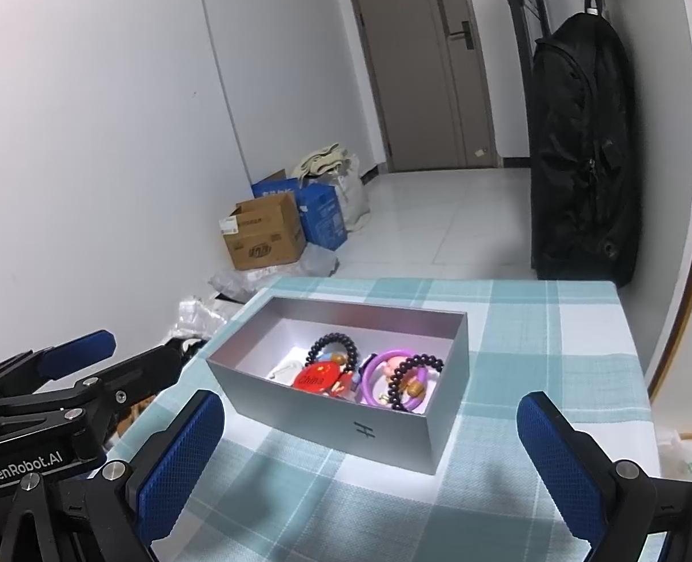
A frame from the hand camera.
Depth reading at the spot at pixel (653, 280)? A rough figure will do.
around 0.33 meters
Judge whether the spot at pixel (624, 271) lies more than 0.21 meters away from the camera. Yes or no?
yes
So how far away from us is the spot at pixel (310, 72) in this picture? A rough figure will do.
around 1.80 meters
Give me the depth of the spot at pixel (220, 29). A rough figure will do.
around 1.17 meters
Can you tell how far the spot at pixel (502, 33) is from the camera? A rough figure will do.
around 1.73 meters
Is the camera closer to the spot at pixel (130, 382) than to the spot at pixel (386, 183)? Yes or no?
yes
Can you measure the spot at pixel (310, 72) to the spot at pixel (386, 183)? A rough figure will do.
around 0.98 meters
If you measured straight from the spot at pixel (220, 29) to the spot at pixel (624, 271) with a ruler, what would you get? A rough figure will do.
around 1.63 meters
